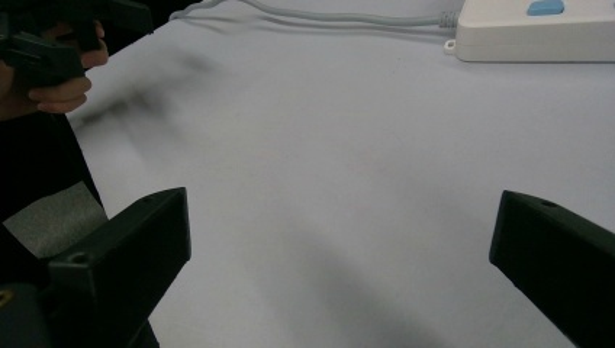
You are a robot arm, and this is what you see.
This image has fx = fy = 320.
The spot at (x=241, y=109) — depth?
[a] 39.7 centimetres [b] 14.3 centimetres [c] 28.3 centimetres [d] 20.1 centimetres
[c]
How far from the camera would you say the spot at (x=213, y=190) is?
[a] 22.9 centimetres [b] 11.3 centimetres [c] 2.7 centimetres [d] 5.6 centimetres
[a]
Relative to the spot at (x=345, y=228), how far back does the spot at (x=76, y=25) sit?
[a] 6.8 centimetres [b] 10.6 centimetres
[b]
Estimate the distance from the camera to the spot at (x=467, y=19).
[a] 32.1 centimetres [b] 21.1 centimetres
[b]
Which one is closer to the lens, the spot at (x=598, y=141) or the spot at (x=92, y=90), in this image?
[a] the spot at (x=92, y=90) [b] the spot at (x=598, y=141)
[b]
Length of the straight line joining the spot at (x=76, y=25) and the spot at (x=345, y=228)?
[a] 58.1 centimetres [b] 111.5 centimetres [c] 30.3 centimetres
[c]
What distance separates the spot at (x=467, y=19) from the spot at (x=213, y=190)?
[a] 21.2 centimetres [b] 78.5 centimetres [c] 50.8 centimetres [d] 32.8 centimetres
[a]
